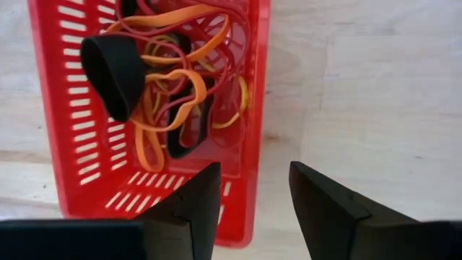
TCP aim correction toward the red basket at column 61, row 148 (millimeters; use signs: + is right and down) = [-107, -1]
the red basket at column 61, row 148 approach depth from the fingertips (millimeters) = 22
